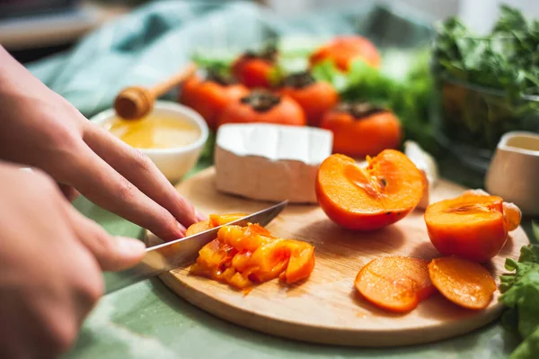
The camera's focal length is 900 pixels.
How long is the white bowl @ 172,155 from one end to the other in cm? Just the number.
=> 9.4
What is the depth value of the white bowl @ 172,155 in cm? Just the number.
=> 79.1
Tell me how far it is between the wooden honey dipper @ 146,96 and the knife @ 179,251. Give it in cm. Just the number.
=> 22.5
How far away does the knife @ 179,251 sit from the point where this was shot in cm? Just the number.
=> 65.4
